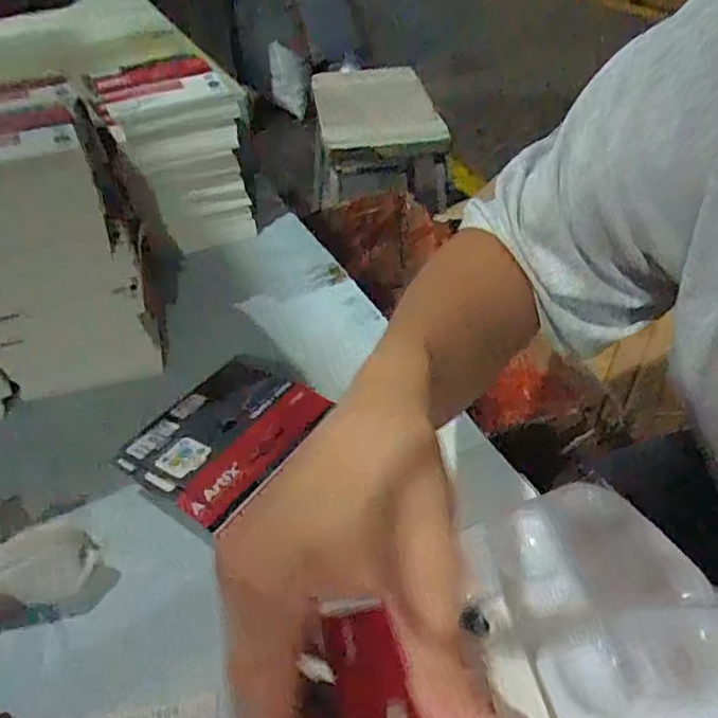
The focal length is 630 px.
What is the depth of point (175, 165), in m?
0.535
